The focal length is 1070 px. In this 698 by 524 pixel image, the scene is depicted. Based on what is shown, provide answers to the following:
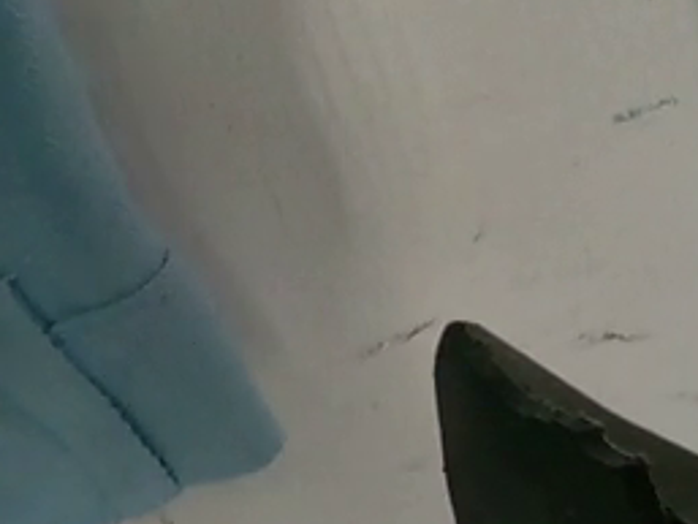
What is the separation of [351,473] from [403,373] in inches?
0.89

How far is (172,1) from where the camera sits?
160 mm

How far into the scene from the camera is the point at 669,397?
0.718 feet

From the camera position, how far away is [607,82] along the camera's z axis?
0.187 meters

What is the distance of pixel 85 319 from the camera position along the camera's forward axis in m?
0.175

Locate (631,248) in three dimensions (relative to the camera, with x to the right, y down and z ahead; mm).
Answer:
(51, -3, 202)

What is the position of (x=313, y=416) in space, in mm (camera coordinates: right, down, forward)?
(-7, 28, 197)

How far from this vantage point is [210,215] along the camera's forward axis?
0.577 ft

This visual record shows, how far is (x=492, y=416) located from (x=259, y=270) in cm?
6.9

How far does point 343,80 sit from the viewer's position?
173 mm

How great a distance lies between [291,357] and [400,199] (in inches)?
1.34

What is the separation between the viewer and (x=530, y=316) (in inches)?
7.94

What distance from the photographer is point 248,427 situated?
0.632 feet

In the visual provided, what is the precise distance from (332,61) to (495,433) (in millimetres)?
73

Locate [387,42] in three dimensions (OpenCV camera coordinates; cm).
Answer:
(0.6, -3.6, 17.3)

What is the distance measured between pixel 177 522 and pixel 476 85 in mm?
96

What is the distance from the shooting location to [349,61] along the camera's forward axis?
6.77 inches

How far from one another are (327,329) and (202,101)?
0.048 m
